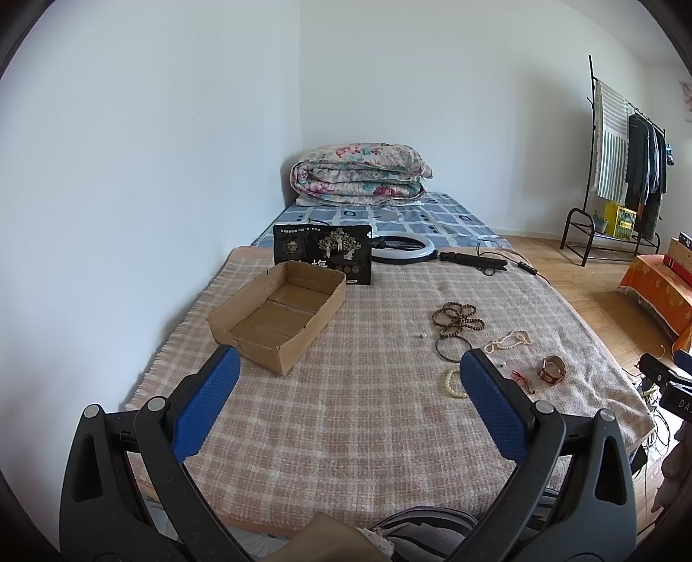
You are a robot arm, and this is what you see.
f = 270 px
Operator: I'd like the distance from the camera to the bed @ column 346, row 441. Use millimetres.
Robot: 300mm.
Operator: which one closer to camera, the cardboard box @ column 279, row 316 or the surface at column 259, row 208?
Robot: The cardboard box @ column 279, row 316.
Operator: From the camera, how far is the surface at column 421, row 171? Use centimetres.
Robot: 126.6cm.
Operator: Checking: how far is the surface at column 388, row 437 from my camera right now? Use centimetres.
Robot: 30.3cm.
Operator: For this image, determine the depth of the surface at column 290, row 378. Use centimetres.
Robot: 39.8cm.
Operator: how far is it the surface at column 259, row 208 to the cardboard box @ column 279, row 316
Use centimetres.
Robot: 65.9cm.
